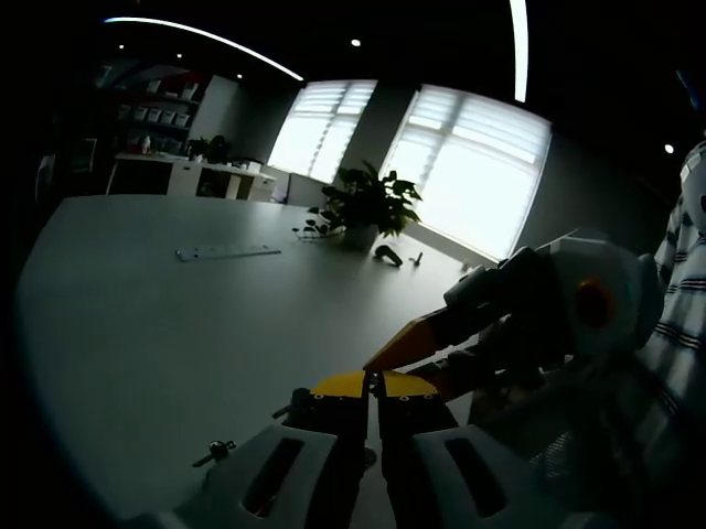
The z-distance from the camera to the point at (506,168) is 2.0 meters.
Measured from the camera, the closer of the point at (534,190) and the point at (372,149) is the point at (534,190).
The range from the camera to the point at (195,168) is 2.0 meters.
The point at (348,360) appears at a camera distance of 0.3 meters.
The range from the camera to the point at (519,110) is 1.8 meters.
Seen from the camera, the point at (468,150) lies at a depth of 2.2 meters.
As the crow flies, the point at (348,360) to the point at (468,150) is 2.6 meters.
